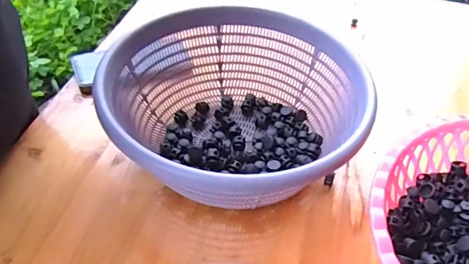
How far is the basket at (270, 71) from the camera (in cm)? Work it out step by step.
Opposite edges: (93, 103), (377, 103)
Physical size: about 33.2 cm
Apparent size = 377 - 93 = 284 px
Focal length: about 420 px
Depth = focal length * physical size / apparent size = 420 * 33.2 / 284 = 49.1 cm
